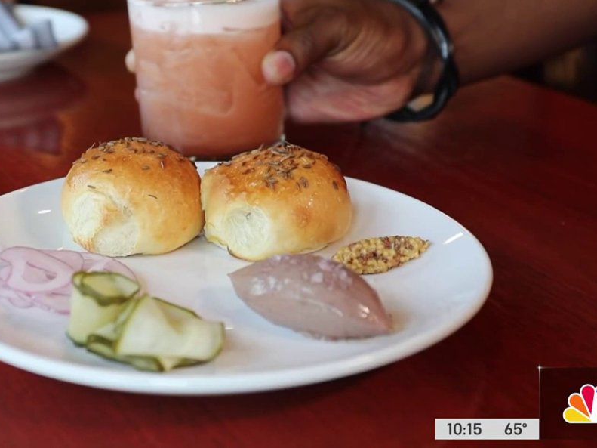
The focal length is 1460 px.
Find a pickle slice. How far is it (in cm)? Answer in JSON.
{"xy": [138, 325], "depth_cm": 57.7}
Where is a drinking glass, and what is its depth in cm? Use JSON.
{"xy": [207, 69], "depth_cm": 83.4}
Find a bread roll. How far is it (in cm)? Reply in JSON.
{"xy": [275, 202], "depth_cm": 68.2}
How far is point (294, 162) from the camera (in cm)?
70.5
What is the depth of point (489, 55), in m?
1.03
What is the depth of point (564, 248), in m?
0.72
